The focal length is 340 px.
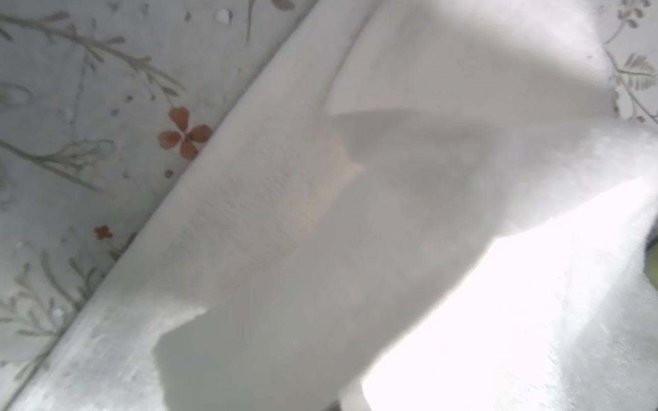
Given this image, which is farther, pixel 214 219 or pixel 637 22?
pixel 637 22

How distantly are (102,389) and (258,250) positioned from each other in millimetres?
58

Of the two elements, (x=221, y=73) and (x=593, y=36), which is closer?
(x=221, y=73)

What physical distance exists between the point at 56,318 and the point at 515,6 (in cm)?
18.2

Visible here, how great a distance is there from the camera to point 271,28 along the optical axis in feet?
0.31

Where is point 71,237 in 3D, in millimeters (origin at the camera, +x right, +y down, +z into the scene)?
(-65, 8, 84)

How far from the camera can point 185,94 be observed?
89 millimetres

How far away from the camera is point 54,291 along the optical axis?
85 millimetres

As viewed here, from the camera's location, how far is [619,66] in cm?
19.4

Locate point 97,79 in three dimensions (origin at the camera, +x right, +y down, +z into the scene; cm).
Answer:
(-5.4, -2.7, 7.8)

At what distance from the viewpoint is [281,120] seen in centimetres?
10.3

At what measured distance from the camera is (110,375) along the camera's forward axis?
0.10m

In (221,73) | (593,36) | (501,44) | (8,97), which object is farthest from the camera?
(593,36)

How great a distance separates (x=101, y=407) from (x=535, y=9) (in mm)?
204

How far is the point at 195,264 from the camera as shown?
10.2 cm

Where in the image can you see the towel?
[489, 337]

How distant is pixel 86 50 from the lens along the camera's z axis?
7.6 centimetres
